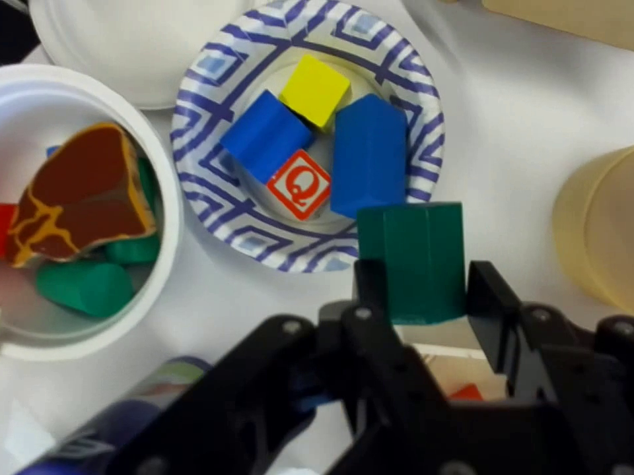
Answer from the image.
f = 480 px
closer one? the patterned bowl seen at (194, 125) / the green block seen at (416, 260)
green block
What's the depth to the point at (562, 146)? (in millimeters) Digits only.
290
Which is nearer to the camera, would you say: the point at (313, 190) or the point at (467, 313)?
point at (467, 313)
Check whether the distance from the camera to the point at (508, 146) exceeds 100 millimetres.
Yes.
